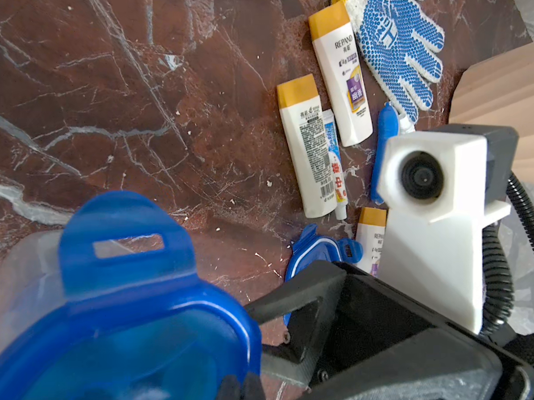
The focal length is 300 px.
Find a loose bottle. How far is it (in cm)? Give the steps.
Pixel: (340, 70)
Edges: (324, 79), (361, 70)
Apparent size = √((361 - 324)² + (79 - 70)²) = 38 px
Real size ≈ 3.7 cm
Distance from the camera = focal length · real size / apparent size = 300 · 3.7 / 38 = 29.2 cm
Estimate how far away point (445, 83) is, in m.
0.428
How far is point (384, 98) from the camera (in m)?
0.354
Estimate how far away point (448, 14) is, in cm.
40.9
